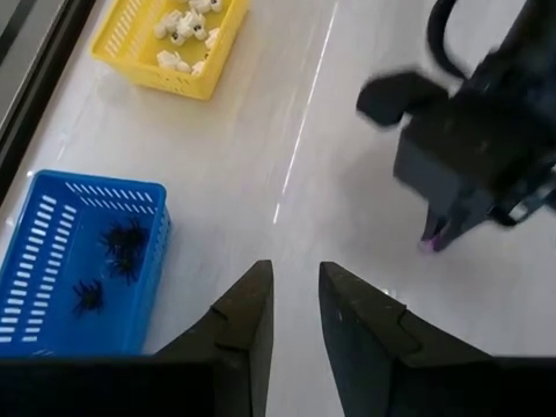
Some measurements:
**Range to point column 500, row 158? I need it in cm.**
About 17.3 centimeters

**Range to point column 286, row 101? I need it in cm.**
About 36.4 centimeters

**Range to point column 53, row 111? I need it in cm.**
About 37.8 centimeters

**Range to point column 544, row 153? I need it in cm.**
About 18.4 centimeters

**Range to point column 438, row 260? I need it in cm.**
About 31.2 centimeters

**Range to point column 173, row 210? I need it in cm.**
About 33.9 centimeters

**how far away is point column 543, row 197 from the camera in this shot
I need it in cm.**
About 21.3 centimeters

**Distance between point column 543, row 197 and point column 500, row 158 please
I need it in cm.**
About 6.4 centimeters

